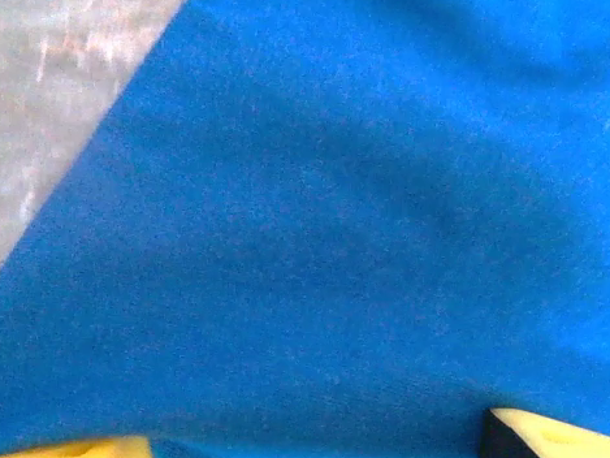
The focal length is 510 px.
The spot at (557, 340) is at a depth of 9.8 centimetres.
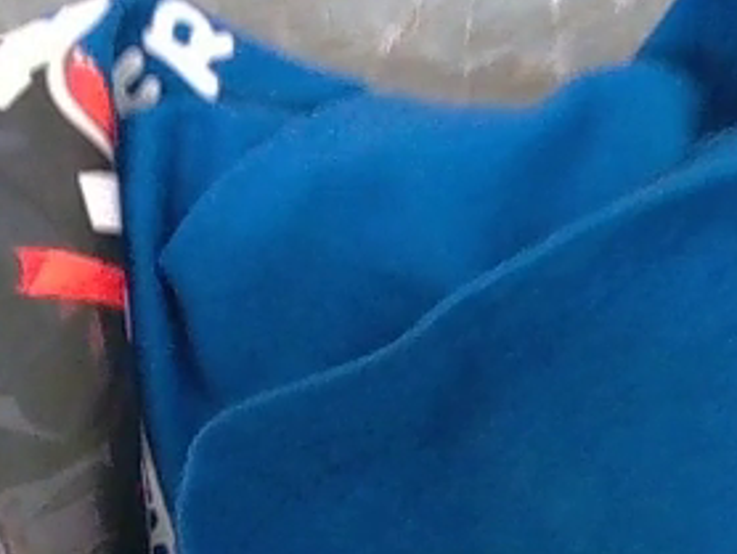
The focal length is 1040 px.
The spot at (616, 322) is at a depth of 12.9 centimetres.
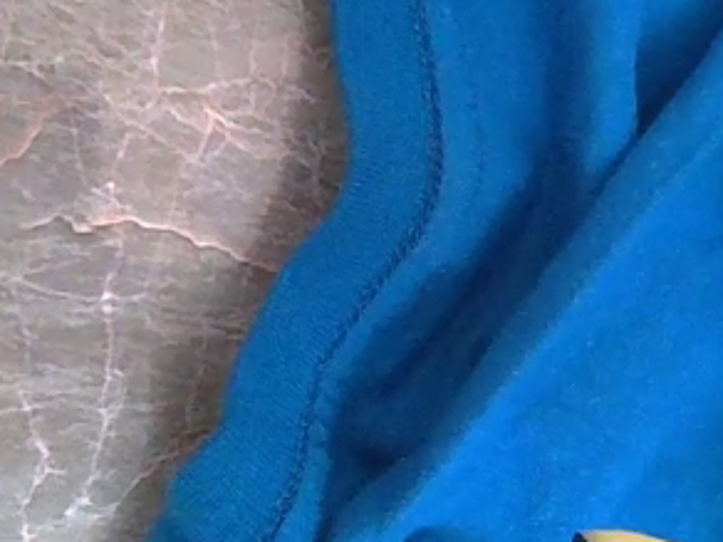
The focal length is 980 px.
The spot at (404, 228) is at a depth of 14.6 centimetres.
